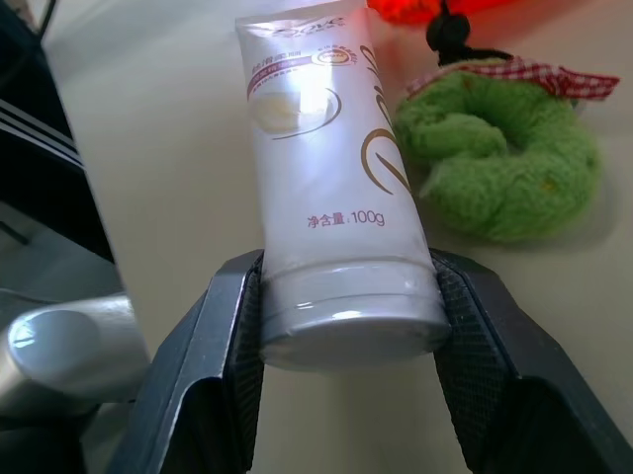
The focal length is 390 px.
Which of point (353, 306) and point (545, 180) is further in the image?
point (545, 180)

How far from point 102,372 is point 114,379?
11 millimetres

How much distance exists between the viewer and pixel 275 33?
135 millimetres

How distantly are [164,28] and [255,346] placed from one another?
10.05 inches

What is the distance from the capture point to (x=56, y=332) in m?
0.31

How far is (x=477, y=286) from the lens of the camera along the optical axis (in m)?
0.07

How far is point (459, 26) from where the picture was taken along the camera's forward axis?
152 mm

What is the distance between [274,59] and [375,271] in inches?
3.36

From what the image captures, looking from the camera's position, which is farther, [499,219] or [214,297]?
[499,219]

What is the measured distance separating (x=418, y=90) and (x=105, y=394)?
32.6cm

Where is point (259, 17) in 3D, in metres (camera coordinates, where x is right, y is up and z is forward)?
(-0.019, 0.081, 0.144)

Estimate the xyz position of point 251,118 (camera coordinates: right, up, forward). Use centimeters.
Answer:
(-1.9, 3.7, 12.2)

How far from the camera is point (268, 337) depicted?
76 mm

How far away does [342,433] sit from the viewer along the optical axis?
0.270ft

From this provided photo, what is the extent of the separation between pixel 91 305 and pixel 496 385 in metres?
0.36

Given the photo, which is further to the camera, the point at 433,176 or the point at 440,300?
the point at 433,176

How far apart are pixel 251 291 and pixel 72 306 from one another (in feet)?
1.09

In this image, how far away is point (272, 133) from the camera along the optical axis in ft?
0.36

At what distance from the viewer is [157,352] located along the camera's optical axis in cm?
6.4

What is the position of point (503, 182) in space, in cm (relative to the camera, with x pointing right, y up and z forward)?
(5.3, 1.5, 10.8)

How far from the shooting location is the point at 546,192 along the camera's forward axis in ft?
0.35
